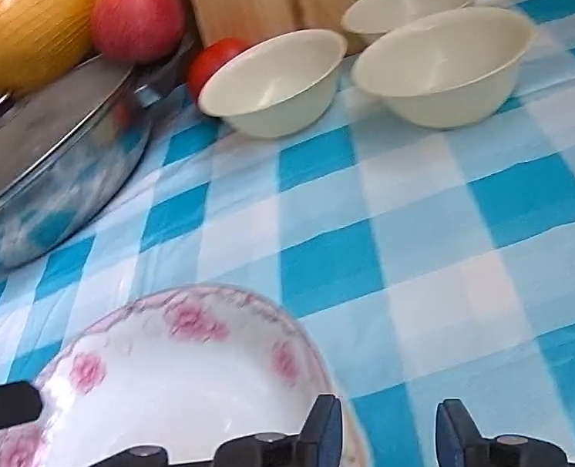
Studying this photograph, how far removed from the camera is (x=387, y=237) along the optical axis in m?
0.30

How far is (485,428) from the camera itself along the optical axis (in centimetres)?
19.8

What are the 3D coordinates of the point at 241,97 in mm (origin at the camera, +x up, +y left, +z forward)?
(110, 39, 457)

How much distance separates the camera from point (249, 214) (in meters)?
0.38

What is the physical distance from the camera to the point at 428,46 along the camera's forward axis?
38.1 centimetres

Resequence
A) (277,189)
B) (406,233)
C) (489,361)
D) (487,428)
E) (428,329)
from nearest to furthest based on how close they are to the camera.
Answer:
(487,428) → (489,361) → (428,329) → (406,233) → (277,189)

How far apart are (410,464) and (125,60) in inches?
15.80

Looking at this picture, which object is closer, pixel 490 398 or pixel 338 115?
pixel 490 398

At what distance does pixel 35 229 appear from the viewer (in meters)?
0.44

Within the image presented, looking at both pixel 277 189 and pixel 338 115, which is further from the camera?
pixel 338 115

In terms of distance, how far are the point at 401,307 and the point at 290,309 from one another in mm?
61

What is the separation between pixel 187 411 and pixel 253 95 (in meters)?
0.30

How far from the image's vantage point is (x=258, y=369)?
0.686 ft

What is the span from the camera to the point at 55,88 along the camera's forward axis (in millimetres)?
485

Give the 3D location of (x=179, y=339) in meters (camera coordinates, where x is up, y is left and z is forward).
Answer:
(-0.045, 0.048, 0.243)

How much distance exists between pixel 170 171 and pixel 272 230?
0.16 meters

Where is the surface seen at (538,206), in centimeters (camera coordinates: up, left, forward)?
(1.5, -12.4, 26.8)

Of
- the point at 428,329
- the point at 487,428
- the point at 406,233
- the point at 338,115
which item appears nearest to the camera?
the point at 487,428

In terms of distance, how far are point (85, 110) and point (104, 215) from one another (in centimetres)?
9.2

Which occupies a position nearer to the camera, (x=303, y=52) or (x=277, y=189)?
(x=277, y=189)

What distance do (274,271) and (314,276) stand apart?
0.03 m

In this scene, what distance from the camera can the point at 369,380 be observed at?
0.24 m

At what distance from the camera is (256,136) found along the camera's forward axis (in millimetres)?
431
